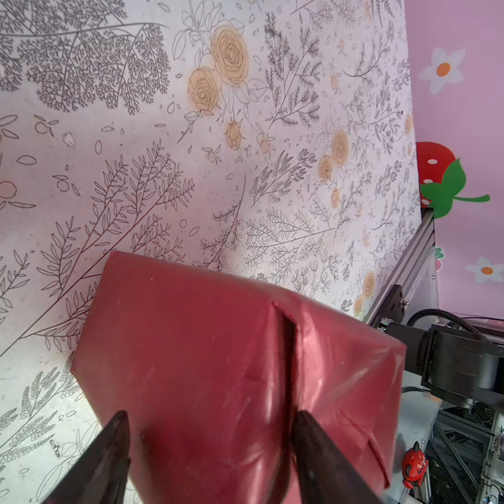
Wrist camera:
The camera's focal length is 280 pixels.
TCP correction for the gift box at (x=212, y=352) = 0.1 centimeters right, 2.4 centimeters up
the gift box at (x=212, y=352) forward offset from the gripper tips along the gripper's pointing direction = 0.8 centimeters
